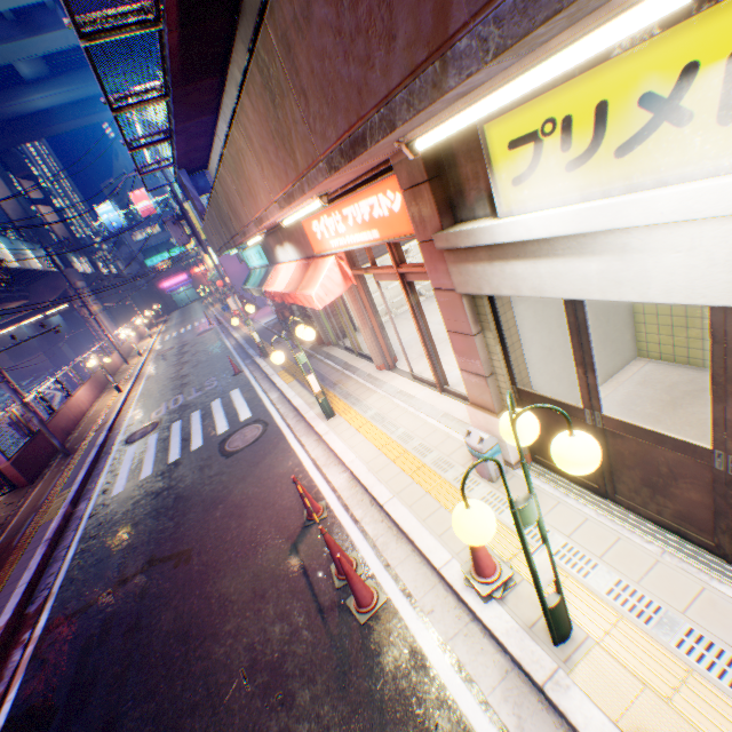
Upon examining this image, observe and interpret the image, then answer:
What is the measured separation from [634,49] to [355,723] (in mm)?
5392

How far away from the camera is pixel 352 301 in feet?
28.4

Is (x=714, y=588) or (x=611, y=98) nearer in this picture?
(x=611, y=98)

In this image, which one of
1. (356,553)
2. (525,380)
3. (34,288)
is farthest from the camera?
(34,288)

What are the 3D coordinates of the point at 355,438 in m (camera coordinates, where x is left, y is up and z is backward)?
(0.21, -1.43, -7.21)

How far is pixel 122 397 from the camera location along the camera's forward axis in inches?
740

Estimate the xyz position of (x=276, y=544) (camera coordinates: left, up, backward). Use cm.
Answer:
(142, -284, -581)

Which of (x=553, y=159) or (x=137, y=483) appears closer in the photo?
(x=553, y=159)

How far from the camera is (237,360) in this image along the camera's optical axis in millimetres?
17203

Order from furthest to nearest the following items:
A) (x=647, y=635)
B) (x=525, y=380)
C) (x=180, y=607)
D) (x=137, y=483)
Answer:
(x=137, y=483) → (x=180, y=607) → (x=525, y=380) → (x=647, y=635)

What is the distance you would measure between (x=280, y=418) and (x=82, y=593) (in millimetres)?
5080

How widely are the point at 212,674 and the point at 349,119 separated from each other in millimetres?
5965

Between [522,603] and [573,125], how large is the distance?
402 cm

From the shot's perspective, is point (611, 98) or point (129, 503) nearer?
point (611, 98)

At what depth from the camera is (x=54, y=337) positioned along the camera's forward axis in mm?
49781

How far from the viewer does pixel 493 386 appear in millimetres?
4629

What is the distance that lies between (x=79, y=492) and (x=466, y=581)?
11.4m

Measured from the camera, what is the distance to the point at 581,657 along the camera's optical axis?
9.98 ft

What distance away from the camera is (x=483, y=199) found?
340cm

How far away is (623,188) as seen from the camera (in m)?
2.23

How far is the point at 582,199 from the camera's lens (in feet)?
8.09

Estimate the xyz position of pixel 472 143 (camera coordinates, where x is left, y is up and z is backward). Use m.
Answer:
(-0.93, 1.94, -3.19)

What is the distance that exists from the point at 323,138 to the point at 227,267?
25.4 meters
